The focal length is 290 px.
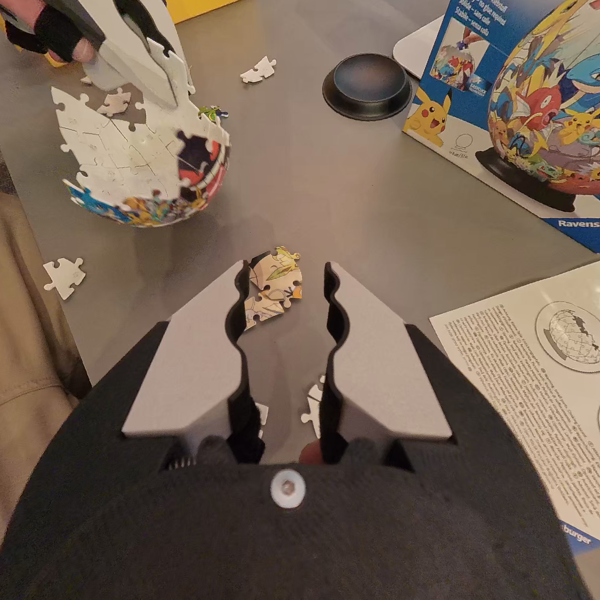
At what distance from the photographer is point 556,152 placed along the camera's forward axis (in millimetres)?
205

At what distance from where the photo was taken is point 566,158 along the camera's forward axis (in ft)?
0.668

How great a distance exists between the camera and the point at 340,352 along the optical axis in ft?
0.273

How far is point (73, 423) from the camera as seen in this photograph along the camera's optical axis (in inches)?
2.42

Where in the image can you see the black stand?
[366, 87]

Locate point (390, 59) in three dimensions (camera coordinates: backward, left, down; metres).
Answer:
(-0.293, -0.092, -0.249)

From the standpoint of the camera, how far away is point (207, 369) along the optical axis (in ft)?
0.249

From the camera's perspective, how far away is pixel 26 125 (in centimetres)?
28.5

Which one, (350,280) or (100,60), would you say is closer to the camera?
(350,280)

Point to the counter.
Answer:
[315,179]

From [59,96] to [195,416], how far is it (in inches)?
9.97

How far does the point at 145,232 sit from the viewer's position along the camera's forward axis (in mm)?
243

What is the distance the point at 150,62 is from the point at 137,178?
0.314ft

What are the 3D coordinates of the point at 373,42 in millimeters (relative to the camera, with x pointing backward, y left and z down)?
(-321, -83, -293)

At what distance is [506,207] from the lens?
250mm

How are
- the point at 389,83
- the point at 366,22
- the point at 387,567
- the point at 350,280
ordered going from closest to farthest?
the point at 387,567 < the point at 350,280 < the point at 389,83 < the point at 366,22

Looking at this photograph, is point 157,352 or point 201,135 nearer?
point 157,352

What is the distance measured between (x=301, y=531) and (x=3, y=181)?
1705 mm

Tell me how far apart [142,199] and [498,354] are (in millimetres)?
262
